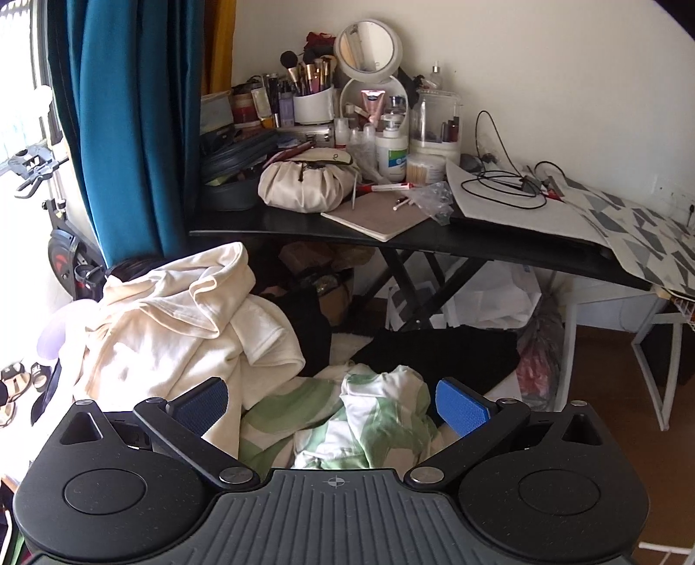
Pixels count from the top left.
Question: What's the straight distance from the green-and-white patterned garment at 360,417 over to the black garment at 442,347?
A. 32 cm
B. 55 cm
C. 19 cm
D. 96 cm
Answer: A. 32 cm

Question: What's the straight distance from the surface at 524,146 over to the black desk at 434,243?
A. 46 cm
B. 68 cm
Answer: B. 68 cm

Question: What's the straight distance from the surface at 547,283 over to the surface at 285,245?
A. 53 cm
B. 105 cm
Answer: B. 105 cm

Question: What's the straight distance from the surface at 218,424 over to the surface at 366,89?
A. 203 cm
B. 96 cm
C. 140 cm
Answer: B. 96 cm

